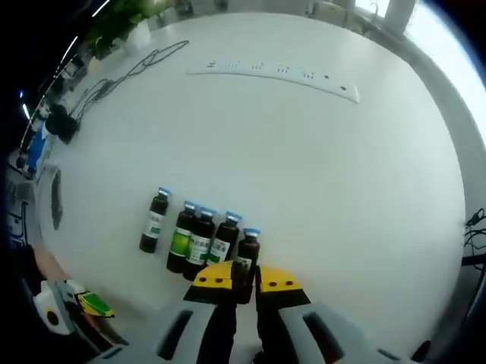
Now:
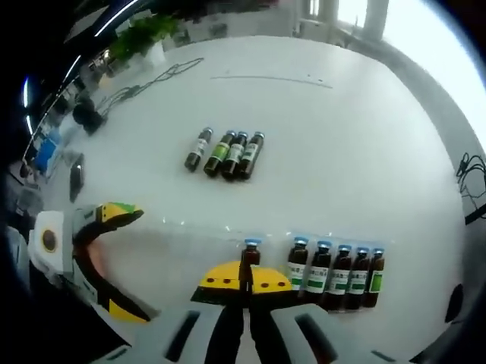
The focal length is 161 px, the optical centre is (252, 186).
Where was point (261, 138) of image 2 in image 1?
[238, 228]
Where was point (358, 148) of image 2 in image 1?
[378, 229]
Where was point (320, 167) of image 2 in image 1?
[318, 270]
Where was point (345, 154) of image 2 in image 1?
[359, 244]
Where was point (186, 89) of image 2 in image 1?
[154, 94]
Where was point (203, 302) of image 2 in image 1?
on the gripper
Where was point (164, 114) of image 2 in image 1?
[124, 137]
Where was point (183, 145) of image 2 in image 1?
[140, 205]
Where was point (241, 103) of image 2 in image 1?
[219, 132]
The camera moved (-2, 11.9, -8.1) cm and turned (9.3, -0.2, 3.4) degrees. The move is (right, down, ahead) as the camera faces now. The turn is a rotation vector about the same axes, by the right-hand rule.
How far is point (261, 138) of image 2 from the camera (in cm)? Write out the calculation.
In image 1: (238, 228)
Lens distortion: small
Corrected for the turn = (238, 228) rotated by (-9.3, 0.2, -3.4) degrees = (241, 258)
Disparity in y = 258 - 138 = 120 px
Pixels from centre = 258 - 186 = 72 px
Depth = (focal length · move down - pixels from centre · move ahead) / disparity = (161 · 11.9 - 72 · (-8.1)) / 120 = (1915.9 - (-583.2)) / 120 = 2499.1 / 120 = 20.8 cm
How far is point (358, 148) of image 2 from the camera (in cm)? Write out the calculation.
In image 1: (378, 229)
Lens distortion: too large to triangulate
Depth ≈ 20.3 cm
